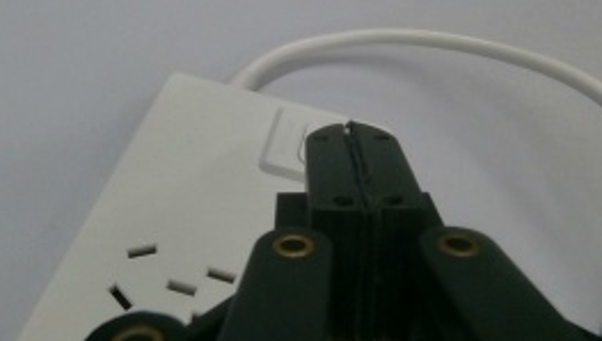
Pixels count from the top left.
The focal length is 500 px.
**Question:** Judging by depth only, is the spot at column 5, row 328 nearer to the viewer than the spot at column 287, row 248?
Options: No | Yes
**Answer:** No

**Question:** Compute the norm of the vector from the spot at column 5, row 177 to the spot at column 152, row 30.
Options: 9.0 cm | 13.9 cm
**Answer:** 9.0 cm

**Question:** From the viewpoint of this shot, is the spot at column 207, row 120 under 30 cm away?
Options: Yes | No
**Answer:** Yes

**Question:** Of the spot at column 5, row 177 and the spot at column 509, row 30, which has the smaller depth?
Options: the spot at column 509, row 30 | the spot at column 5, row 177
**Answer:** the spot at column 5, row 177

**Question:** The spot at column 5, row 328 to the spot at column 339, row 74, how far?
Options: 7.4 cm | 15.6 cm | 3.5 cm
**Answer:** 15.6 cm

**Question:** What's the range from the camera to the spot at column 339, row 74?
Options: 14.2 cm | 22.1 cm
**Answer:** 22.1 cm

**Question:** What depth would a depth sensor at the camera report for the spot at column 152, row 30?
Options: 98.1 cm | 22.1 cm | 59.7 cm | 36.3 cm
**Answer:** 22.1 cm

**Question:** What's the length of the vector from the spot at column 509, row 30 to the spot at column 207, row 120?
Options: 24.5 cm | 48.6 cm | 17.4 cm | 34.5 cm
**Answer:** 17.4 cm

